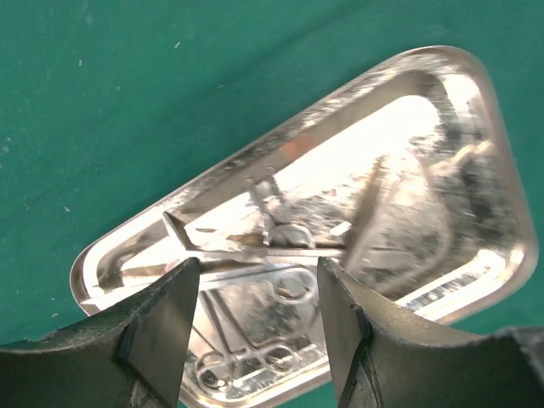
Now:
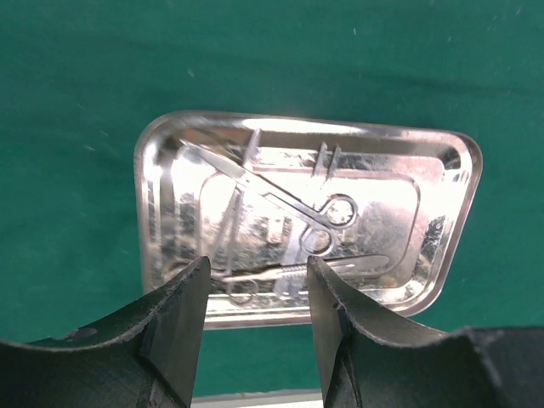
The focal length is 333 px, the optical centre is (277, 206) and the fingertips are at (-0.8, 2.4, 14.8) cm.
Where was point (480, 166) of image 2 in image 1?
[479, 65]
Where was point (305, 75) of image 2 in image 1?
[165, 131]
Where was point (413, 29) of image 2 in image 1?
out of view
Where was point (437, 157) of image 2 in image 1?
[408, 95]
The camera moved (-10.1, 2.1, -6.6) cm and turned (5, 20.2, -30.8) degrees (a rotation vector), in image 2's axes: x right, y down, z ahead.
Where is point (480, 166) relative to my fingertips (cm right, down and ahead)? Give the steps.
Same point in image 1: (479, 65)
Lens distortion: small
Corrected for the turn = (479, 65) rotated by (-5, -20.2, 30.8) degrees = (372, 189)
Shift in x = 372 − 480 = -108 px
Pixels from centre = 372 − 277 = 95 px
Depth = (focal length × move right − pixels from centre × move ahead) ÷ shift = (333 × (-10.1) − 95 × (-6.6)) ÷ (-108) = (-3363.3 − (-627)) ÷ (-108) = -2736.3 ÷ (-108) = 25.3 cm
Right of the camera ≈ 15.7 cm
Down from the camera ≈ -3.1 cm
Offset = (right, down, depth) − fingertips = (15.7, -3.1, 25.3) − (-0.8, 2.4, 14.8) = (16.5, -5.5, 10.5) cm
If I closed now, would that point be between the fingertips? no
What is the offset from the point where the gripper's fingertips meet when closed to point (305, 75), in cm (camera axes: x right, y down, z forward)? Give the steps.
Same point in image 1: (165, 131)
Lens distortion: small
Corrected for the turn = (165, 131) rotated by (-5, -20.2, 30.8) degrees = (82, 62)
Shift in x = 82 − 305 = -223 px
Pixels from centre = 82 − 277 = -195 px
Depth = (focal length × move right − pixels from centre × move ahead) ÷ shift = (333 × (-10.1) − (-195) × (-6.6)) ÷ (-223) = (-3363.3 − 1287) ÷ (-223) = -4650.3 ÷ (-223) = 20.9 cm
Right of the camera = (x − centre x) × depth ÷ focal length = (305 − 277) × 20.9 ÷ 333 = 1.8 cm
Down from the camera = (y − centre y) × depth ÷ focal length = (75 − 206) × 20.9 ÷ 333 = -8.2 cm
Offset = (right, down, depth) − fingertips = (1.8, -8.2, 20.9) − (-0.8, 2.4, 14.8) = (2.6, -10.6, 6.1) cm
If I closed now, would that point be between the fingertips? no
